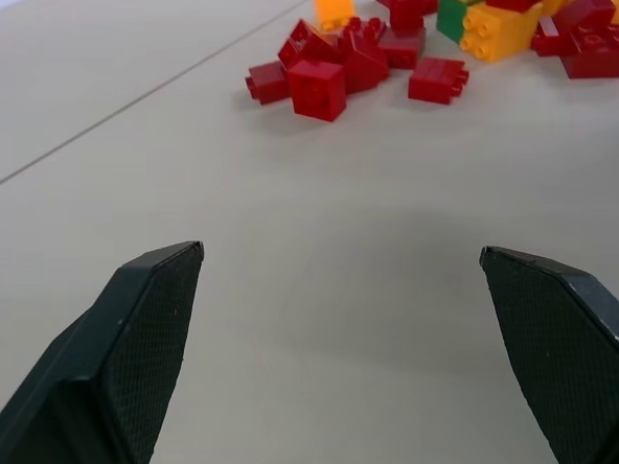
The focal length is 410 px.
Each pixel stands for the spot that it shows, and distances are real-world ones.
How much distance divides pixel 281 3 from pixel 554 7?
0.251m

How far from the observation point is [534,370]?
77 millimetres

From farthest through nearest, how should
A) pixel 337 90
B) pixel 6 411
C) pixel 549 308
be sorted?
pixel 337 90
pixel 549 308
pixel 6 411

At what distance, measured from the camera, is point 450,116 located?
0.842 feet

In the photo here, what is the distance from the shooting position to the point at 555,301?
7.3 cm

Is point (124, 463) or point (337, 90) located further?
point (337, 90)

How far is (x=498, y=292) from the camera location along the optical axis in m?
0.096

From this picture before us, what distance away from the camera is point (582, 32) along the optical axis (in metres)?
0.260

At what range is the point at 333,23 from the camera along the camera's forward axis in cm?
35.2

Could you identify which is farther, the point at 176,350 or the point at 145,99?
the point at 145,99

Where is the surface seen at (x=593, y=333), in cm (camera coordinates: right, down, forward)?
(4.5, 1.6, 6.4)

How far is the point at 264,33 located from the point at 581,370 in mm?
381

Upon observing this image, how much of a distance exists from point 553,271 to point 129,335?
7.5 centimetres

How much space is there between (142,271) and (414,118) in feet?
0.735

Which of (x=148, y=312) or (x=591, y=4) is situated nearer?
(x=148, y=312)

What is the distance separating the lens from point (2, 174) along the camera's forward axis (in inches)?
10.71

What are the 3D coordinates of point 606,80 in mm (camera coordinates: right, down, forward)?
(191, -97, 261)

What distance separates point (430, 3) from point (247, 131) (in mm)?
192

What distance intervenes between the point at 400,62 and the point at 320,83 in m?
0.080

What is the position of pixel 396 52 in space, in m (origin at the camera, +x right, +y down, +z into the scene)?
(0.062, -0.128, 0.292)

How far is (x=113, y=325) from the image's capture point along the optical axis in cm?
6.2

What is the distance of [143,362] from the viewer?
67mm

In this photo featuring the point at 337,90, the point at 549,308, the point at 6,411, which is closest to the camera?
the point at 6,411
